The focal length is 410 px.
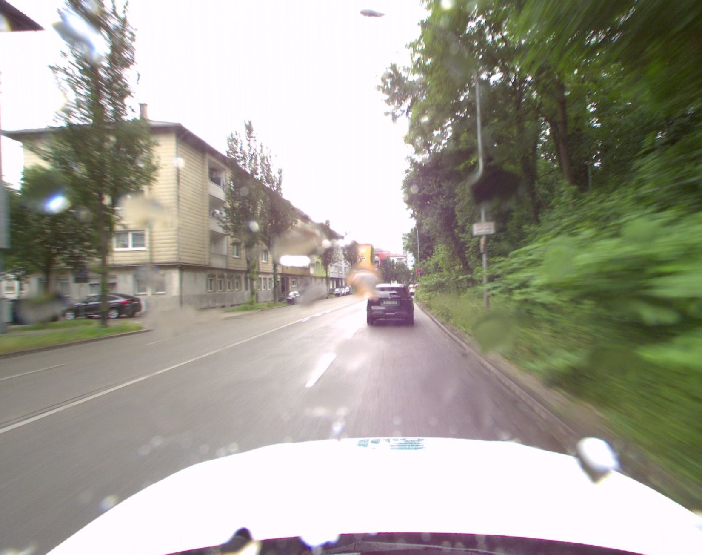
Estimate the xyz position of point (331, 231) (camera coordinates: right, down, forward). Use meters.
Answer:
(-2.79, -7.13, 65.68)

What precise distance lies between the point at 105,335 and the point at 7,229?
19.7 ft

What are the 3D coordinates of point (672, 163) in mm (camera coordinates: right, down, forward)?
(6669, -2327, 8027)

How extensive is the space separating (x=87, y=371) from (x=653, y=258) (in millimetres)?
9784

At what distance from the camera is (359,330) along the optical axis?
14372 mm

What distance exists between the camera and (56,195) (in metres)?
19.6

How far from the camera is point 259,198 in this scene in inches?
1285

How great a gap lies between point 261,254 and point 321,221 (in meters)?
19.6

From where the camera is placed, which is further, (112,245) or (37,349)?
(112,245)

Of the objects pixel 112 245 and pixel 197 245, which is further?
pixel 197 245

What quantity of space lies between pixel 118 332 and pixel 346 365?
12498mm

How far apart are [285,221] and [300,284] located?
23.8 metres

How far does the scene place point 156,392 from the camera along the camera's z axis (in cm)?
650

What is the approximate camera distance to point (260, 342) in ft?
39.5

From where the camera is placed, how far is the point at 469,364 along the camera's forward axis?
777cm

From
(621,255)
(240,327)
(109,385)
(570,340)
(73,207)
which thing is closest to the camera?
(621,255)

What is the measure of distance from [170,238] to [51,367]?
21.9 meters

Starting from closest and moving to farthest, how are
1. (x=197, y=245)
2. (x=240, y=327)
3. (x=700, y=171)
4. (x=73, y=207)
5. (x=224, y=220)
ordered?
(x=700, y=171) → (x=240, y=327) → (x=73, y=207) → (x=197, y=245) → (x=224, y=220)

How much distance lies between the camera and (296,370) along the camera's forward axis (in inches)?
307

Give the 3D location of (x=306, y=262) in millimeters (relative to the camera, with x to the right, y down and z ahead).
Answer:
(-6851, -2418, 66848)

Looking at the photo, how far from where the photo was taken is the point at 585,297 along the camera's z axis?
15.5 feet

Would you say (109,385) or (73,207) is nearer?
(109,385)

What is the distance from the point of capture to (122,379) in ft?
25.4
